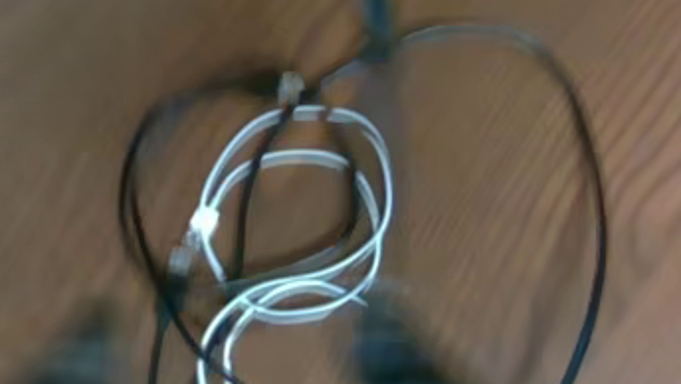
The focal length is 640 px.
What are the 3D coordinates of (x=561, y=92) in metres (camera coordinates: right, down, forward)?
(0.122, -0.058, 0.387)

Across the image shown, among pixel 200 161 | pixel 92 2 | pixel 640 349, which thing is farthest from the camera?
pixel 92 2

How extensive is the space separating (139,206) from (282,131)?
0.099 metres

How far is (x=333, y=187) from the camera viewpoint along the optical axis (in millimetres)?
380

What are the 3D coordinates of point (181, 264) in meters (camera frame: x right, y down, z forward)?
(-0.094, 0.043, 0.374)

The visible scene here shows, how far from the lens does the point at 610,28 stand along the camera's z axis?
394 millimetres

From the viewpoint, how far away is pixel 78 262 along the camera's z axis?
0.377 m

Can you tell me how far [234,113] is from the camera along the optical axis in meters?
0.396

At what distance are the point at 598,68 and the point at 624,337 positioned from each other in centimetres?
14.5

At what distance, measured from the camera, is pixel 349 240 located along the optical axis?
1.224ft

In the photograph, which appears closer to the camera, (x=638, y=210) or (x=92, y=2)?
(x=638, y=210)

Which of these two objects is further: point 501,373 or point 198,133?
point 198,133

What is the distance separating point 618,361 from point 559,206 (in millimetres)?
79

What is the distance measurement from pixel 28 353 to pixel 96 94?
0.168 meters

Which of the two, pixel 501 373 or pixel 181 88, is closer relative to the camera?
pixel 501 373

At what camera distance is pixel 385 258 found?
37.0cm

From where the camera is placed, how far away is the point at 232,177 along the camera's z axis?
385 millimetres

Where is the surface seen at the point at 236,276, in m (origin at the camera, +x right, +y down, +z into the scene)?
(-0.061, 0.048, 0.371)

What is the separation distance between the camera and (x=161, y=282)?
1.222ft

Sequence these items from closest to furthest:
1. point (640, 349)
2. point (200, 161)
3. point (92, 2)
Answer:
point (640, 349) < point (200, 161) < point (92, 2)

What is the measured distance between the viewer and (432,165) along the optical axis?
1.248 ft

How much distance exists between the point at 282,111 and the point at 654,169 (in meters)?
0.203

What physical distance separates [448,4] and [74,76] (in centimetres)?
24.8
